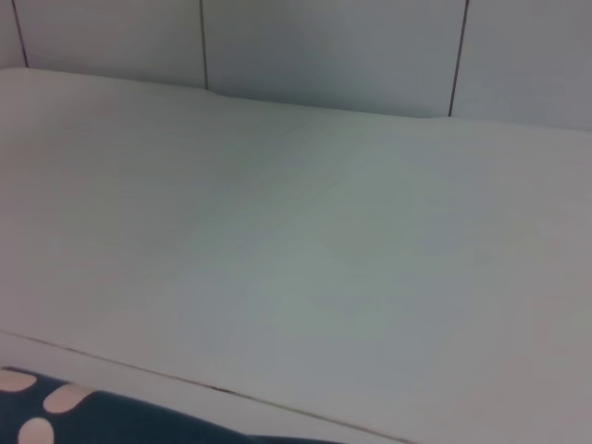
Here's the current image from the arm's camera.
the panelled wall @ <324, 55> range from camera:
0.804 m
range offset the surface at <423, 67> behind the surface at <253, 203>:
0.192 m
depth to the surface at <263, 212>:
0.555 m
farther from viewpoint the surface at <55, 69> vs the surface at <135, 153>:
The surface at <55, 69>
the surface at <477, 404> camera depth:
0.341 m
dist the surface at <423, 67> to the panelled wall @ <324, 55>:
0.141 m
